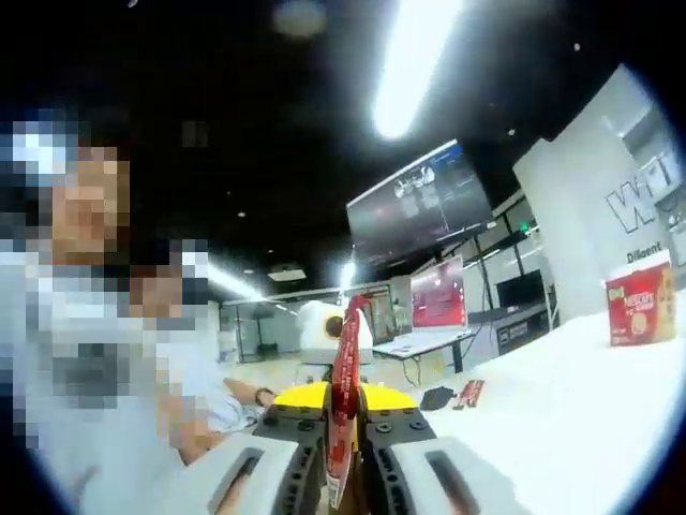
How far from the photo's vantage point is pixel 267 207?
284.6 cm

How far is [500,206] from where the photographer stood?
331.7 centimetres

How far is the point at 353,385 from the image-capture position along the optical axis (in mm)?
105

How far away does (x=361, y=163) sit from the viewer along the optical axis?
7.499 feet

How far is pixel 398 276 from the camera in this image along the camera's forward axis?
558.0cm

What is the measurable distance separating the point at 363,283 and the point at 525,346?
15.682 feet

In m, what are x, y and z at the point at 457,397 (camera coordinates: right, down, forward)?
(0.259, 0.275, 0.424)

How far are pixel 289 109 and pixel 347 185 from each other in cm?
129.5

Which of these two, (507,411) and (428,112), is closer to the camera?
(507,411)

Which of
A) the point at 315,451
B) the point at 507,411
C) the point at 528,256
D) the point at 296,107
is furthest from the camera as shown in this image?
the point at 528,256

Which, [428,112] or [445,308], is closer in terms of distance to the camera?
[445,308]

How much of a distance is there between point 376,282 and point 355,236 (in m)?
4.55

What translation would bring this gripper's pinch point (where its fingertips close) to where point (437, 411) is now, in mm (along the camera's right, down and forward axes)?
(182, 222, 256)

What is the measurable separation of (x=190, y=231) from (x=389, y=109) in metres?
3.20

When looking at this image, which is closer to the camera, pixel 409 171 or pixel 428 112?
pixel 409 171

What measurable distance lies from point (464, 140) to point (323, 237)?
8.958ft

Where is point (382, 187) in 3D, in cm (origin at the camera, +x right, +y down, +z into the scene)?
(15.7, -37.9, 88.8)

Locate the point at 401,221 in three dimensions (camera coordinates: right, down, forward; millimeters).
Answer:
(216, -214, 829)

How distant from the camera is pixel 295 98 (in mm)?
1379

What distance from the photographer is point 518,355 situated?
22.22 inches

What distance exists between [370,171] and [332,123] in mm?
837

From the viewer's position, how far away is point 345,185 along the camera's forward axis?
2.65 meters

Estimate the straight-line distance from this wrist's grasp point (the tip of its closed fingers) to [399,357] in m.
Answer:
0.48

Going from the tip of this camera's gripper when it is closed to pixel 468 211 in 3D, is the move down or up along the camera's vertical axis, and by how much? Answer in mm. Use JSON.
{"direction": "up", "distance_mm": 266}

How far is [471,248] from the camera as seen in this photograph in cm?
445.7

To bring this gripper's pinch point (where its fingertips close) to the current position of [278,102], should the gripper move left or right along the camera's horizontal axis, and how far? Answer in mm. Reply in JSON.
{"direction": "left", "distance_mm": 554}

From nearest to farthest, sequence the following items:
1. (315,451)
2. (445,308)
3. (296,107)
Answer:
(315,451) < (445,308) < (296,107)
